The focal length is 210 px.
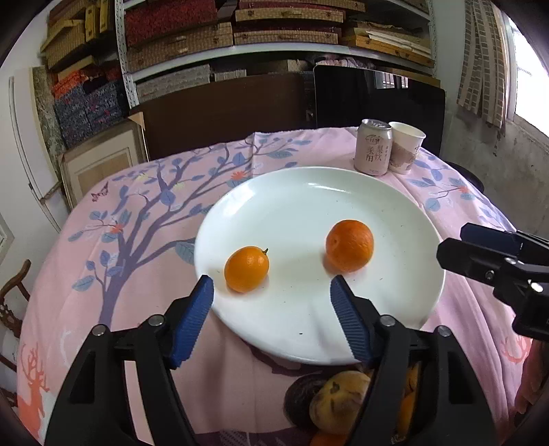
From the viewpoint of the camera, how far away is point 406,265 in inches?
7.33

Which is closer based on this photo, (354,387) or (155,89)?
(354,387)

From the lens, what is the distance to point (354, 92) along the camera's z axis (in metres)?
0.835

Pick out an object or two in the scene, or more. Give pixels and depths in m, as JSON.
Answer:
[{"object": "white plate", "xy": [405, 308], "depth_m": 0.146}, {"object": "larger orange", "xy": [349, 245], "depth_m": 0.170}, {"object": "pink tablecloth", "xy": [144, 240], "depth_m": 0.250}]

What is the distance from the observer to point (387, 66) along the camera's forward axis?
2.848ft

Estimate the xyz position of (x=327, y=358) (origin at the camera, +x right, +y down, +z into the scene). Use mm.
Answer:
(36, 84, 112)

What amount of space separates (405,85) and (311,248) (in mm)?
1232

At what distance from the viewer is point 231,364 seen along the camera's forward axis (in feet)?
0.460

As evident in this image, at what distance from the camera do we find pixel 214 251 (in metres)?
0.203

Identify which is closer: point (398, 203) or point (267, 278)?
point (267, 278)

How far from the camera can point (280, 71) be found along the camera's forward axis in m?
0.877

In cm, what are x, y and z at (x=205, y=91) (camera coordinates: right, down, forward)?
(-31.7, -64.7, 82.4)

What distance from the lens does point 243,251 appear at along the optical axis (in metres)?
0.175

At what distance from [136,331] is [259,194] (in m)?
0.230

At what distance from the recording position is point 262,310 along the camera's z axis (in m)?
0.167

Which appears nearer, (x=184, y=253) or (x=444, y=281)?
(x=444, y=281)

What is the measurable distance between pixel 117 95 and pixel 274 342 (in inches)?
51.79

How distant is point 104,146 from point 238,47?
2.752 feet
